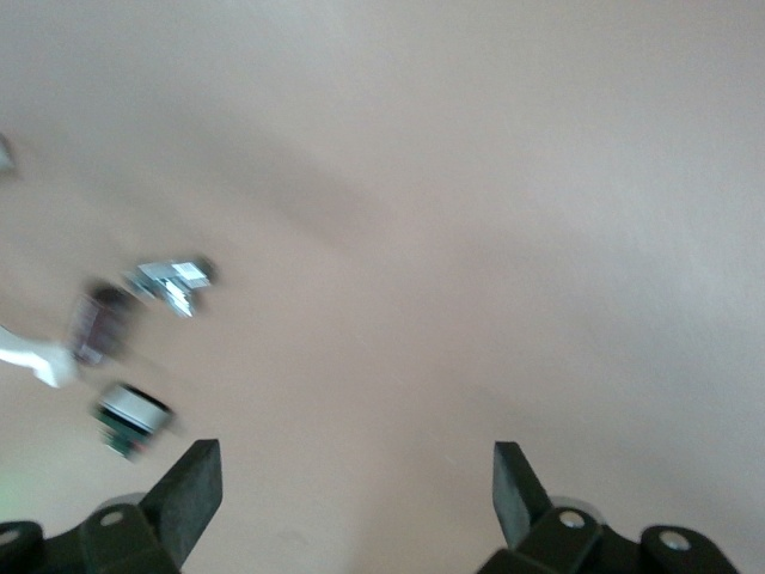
| gripper advance to level with the white bracket at (30, 354) (meters) | 0.204 |
| the white bracket at (30, 354) left-right relation to gripper | left |
